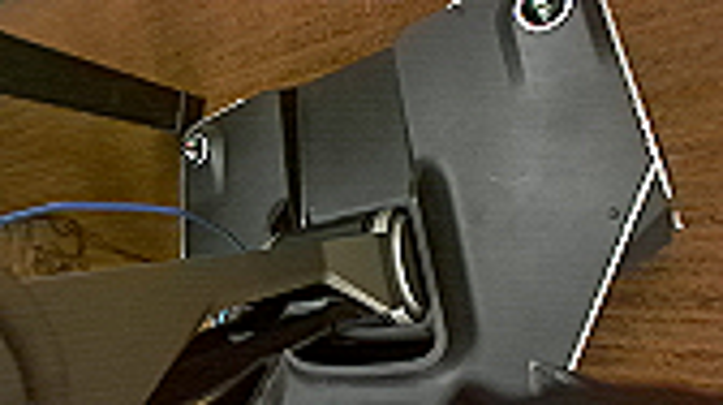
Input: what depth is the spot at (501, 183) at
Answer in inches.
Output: Roughly 16.5 in.
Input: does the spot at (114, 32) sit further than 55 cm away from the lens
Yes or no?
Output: Yes.
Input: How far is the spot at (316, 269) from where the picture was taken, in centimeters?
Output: Roughly 30.4 cm.
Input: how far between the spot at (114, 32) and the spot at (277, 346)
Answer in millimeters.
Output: roughly 1110 mm
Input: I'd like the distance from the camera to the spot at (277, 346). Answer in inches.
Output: I'd estimate 9.7 in.
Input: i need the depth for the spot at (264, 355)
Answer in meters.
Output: 0.227 m or so.
